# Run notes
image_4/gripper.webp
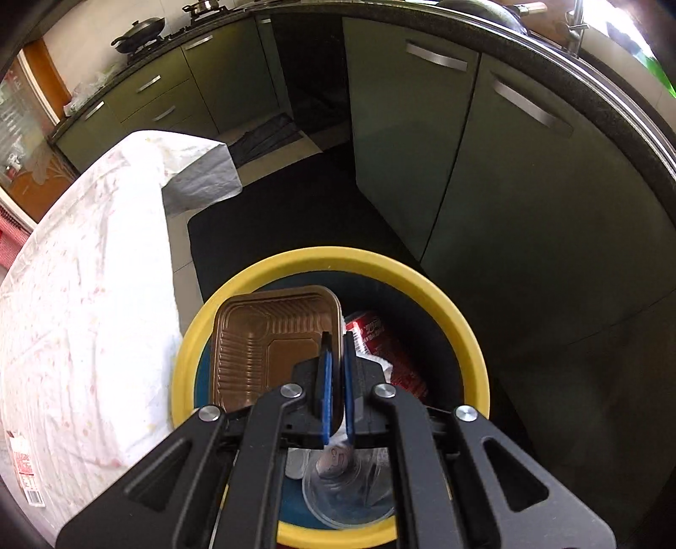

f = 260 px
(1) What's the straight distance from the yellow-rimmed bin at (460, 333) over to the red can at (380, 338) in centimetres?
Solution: 7.3
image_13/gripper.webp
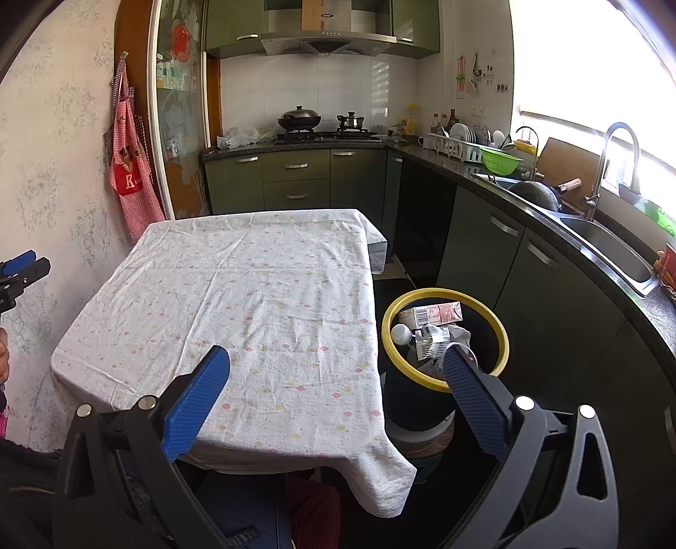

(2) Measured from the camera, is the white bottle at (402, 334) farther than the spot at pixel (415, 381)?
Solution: Yes
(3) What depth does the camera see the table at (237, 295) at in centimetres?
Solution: 40.9
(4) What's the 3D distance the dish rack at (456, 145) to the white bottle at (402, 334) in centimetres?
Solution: 127.1
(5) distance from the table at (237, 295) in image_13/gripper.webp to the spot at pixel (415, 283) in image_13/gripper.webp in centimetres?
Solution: 122.2
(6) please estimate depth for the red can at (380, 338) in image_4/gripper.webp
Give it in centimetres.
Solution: 21.4
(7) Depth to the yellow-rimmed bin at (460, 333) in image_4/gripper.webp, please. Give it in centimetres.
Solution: 15.8
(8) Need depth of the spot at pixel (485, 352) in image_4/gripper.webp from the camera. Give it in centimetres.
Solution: 65.3
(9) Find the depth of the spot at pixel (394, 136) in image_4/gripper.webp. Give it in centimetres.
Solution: 55.4
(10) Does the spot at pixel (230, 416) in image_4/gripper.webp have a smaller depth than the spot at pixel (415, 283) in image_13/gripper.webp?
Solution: Yes
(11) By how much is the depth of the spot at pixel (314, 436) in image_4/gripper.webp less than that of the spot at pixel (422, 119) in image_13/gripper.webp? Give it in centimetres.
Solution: 173.3
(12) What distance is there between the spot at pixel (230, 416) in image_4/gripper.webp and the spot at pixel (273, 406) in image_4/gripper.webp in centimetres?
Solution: 1.5
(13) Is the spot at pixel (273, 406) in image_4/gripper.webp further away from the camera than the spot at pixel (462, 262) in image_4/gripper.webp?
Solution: No
